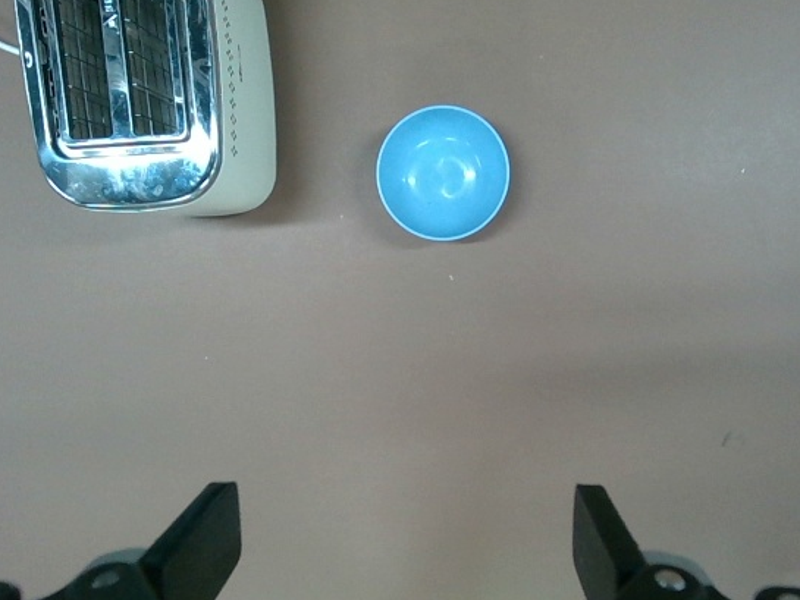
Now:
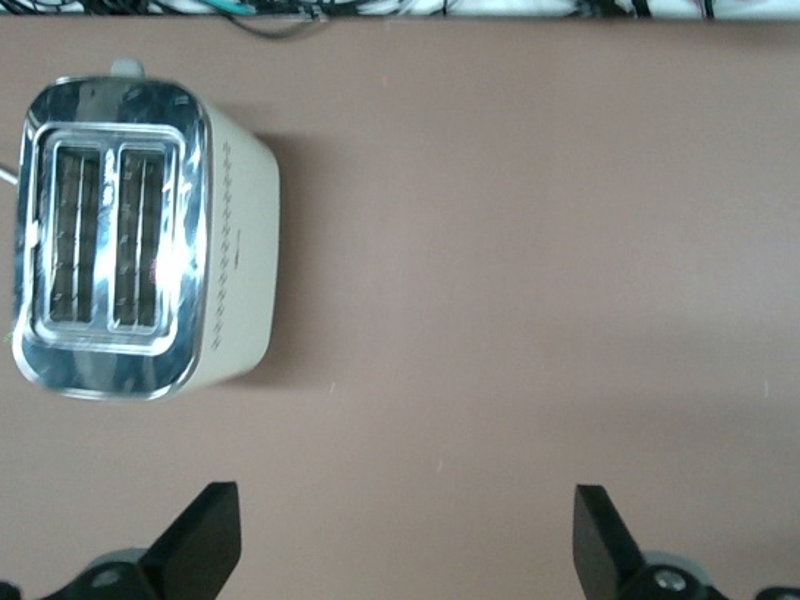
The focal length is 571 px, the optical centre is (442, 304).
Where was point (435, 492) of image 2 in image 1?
[447, 303]
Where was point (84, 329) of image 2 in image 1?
[107, 142]
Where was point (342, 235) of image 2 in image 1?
[333, 66]
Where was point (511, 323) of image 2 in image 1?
[503, 136]
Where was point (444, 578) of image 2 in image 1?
[463, 381]
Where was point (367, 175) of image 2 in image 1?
[351, 3]
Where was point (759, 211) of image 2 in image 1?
[729, 4]
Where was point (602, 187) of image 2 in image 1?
out of view
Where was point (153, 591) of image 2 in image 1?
on the gripper
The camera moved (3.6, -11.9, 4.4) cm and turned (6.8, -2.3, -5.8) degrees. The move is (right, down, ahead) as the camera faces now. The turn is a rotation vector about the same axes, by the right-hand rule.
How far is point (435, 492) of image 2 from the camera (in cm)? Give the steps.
Match in image 1: (447, 303)
Lens distortion: small
With the camera's turn undone = (447, 303) rotated by (-6.8, 2.3, 5.8) degrees = (467, 373)
Disparity in y = 373 − 492 = -119 px
Pixels from centre = 373 − 304 = 69 px
Depth = (focal length × move down − pixels from centre × move ahead) ÷ disparity = (571 × (-11.9) − 69 × 4.4) ÷ (-119) = (-6794.9 − 303.6) ÷ (-119) = -7098.5 ÷ (-119) = 59.7 cm
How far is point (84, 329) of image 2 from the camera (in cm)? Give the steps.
Match in image 1: (107, 142)
Lens distortion: small
With the camera's turn undone = (107, 142) rotated by (-6.8, 2.3, 5.8) degrees = (160, 186)
Disparity in y = 186 − 329 = -143 px
Pixels from centre = 186 − 304 = -118 px
Depth = (focal length × move down − pixels from centre × move ahead) ÷ disparity = (571 × (-11.9) − (-118) × 4.4) ÷ (-143) = (-6794.9 − (-519.2)) ÷ (-143) = -6275.7 ÷ (-143) = 43.9 cm
